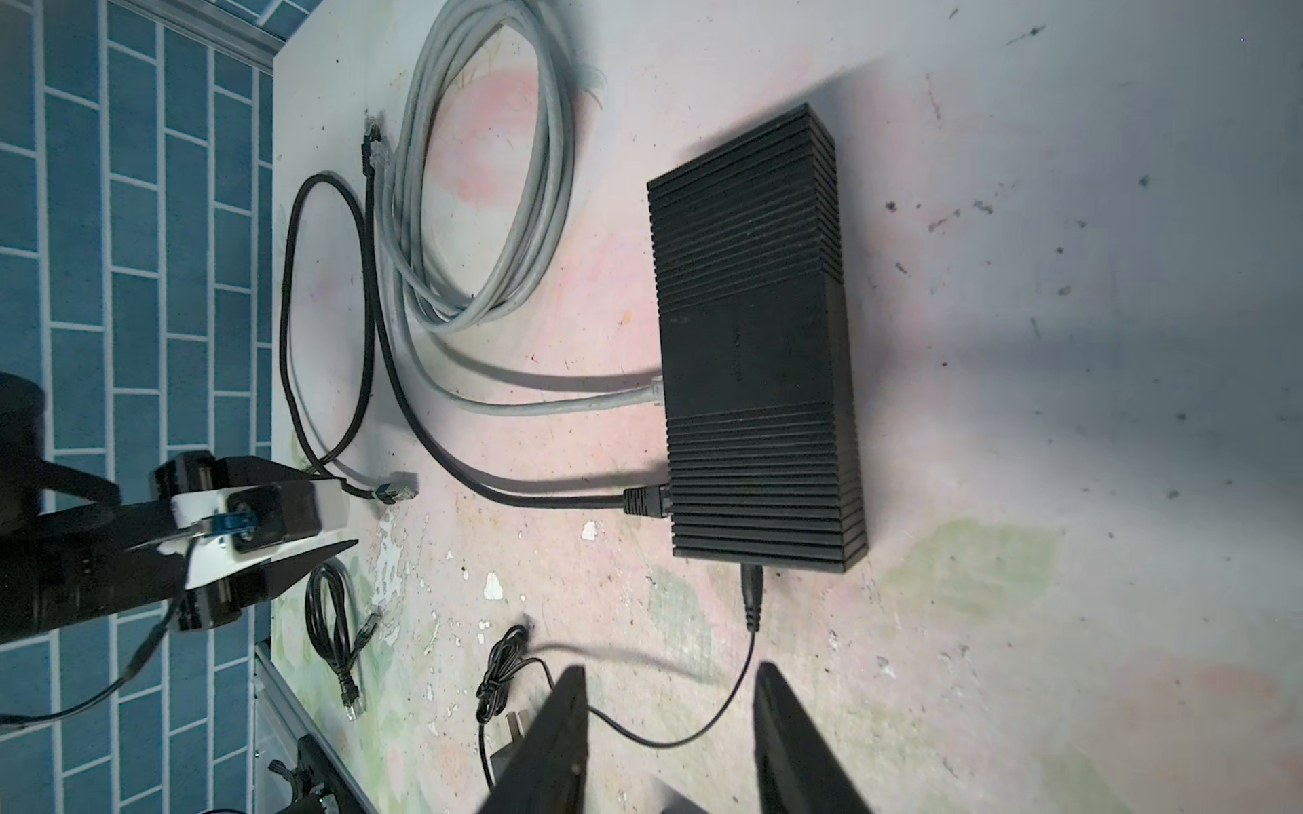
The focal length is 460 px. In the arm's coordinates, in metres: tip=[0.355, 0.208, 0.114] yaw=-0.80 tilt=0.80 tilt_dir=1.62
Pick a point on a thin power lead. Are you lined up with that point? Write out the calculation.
Thin power lead: at (754, 599)
Going straight down, the gripper lands at: (819, 573)
Gap right in the picture ≈ -0.018 m
Gap up in the picture ≈ -0.008 m
Picture right, in the arm's axes = (cos(yaw), sin(yaw)) = (cos(-0.80), sin(-0.80)) = (0.697, -0.717)
Picture up, in the arm's axes = (-sin(yaw), cos(yaw)) = (0.717, 0.697)
Move = gap right * picture right + gap up * picture up = -0.018 * (0.697, -0.717) + (-0.008) * (0.717, 0.697) = (-0.018, 0.007) m
Target = tip + move = (0.355, 0.208) + (-0.018, 0.007) = (0.337, 0.215) m
Distance to move = sqrt((-0.018)^2 + 0.007^2) = 0.019 m
Lined up (within 0.02 m)? 0.019 < 0.02, so yes
